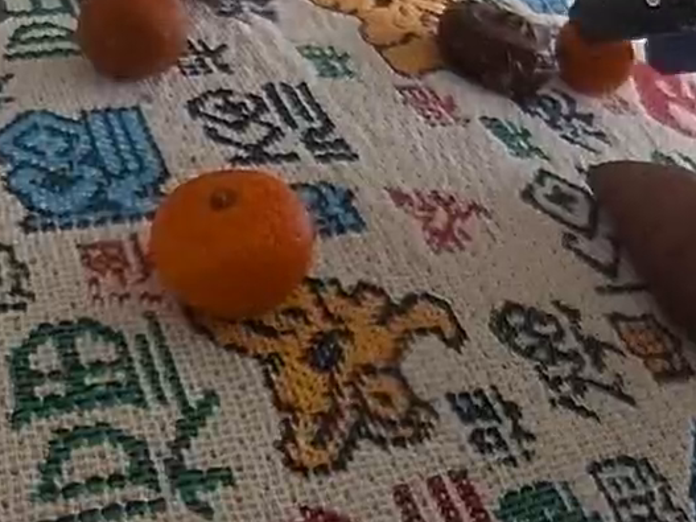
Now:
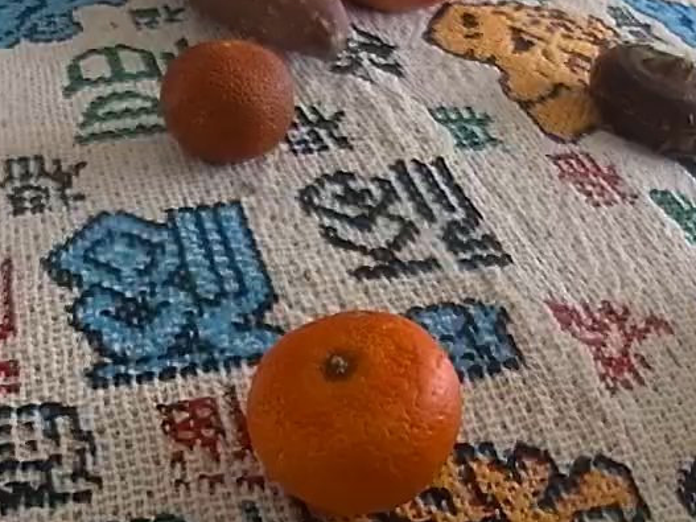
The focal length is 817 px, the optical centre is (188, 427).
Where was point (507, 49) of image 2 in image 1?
[368, 4]
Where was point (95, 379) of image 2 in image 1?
[27, 227]
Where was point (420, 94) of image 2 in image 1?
[291, 35]
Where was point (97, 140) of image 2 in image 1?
[21, 58]
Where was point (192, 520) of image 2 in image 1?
[106, 322]
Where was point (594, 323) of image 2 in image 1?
[424, 205]
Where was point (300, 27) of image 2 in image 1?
out of view
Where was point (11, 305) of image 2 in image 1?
out of view
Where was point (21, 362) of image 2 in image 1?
out of view
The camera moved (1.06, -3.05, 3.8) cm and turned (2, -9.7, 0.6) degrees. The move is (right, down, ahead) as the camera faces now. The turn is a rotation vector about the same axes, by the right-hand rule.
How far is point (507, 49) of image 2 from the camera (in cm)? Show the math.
Match in image 1: (368, 4)
Lens distortion: too large to triangulate
Depth ~ 22.9 cm
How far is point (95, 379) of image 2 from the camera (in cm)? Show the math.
Match in image 1: (27, 227)
Lens distortion: too large to triangulate
Depth ~ 14.8 cm
